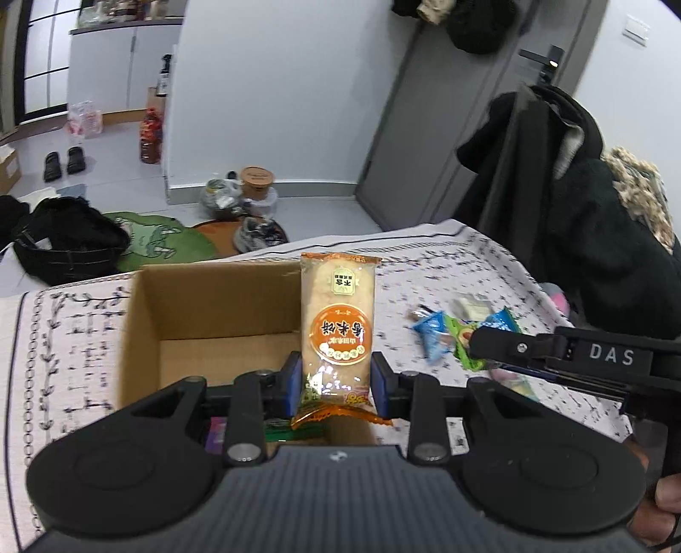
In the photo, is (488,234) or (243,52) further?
(243,52)

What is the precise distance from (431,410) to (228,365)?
0.798 ft

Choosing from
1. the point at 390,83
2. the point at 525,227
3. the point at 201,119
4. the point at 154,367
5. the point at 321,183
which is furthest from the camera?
the point at 321,183

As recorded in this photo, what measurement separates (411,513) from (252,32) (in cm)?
126.2

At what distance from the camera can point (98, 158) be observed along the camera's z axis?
4.095 ft

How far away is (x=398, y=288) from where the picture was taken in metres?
0.415

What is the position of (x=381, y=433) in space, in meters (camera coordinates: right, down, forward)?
(0.041, 0.140, 0.273)

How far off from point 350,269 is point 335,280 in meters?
0.011

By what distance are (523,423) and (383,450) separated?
3.6 centimetres

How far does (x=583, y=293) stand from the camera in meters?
0.438

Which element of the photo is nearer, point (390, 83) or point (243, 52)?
point (243, 52)

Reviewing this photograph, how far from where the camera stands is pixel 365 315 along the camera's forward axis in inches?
5.89

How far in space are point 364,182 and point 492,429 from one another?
62.16 inches

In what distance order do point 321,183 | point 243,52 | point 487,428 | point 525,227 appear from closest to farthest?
point 487,428 → point 525,227 → point 243,52 → point 321,183

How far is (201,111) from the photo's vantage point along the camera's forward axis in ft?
3.232

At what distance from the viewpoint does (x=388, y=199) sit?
55.35 inches

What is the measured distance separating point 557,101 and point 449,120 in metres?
0.639

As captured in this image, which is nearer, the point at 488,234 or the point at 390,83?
the point at 488,234

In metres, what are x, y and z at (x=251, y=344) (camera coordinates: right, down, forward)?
(-0.085, 0.059, 0.301)

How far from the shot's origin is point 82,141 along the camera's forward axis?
1345 millimetres

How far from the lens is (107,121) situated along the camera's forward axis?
5.071ft

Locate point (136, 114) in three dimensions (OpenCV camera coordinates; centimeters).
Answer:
(-139.4, -117.7, 163.0)

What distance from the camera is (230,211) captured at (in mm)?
1136
